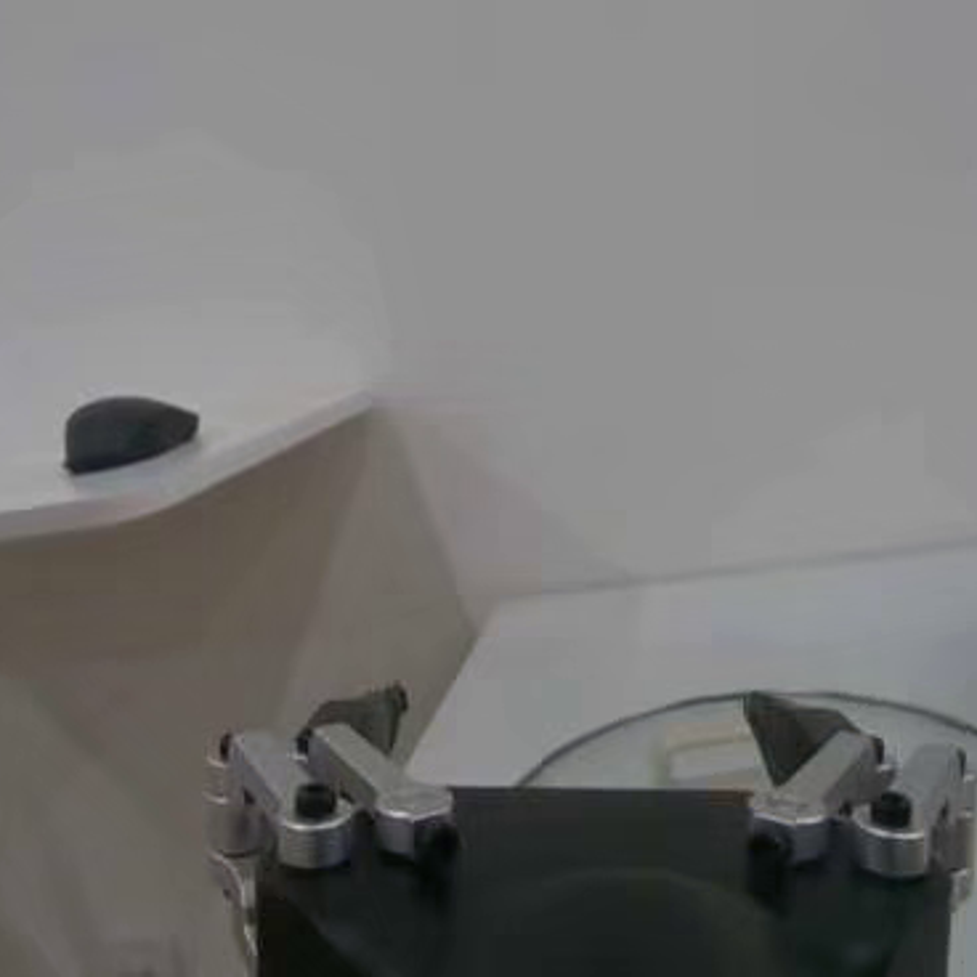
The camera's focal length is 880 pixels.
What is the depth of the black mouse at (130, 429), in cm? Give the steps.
Physical span: about 8.3 cm
Edges: (66, 442), (196, 416)
Span in pixels = sqrt((196 - 66)^2 + (442 - 416)^2) = 133 px
Depth = focal length * physical span / span in pixels = 880 * 8.3 / 133 = 54.9 cm
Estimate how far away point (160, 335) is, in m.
0.763
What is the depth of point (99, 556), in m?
0.842
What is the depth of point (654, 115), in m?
0.654
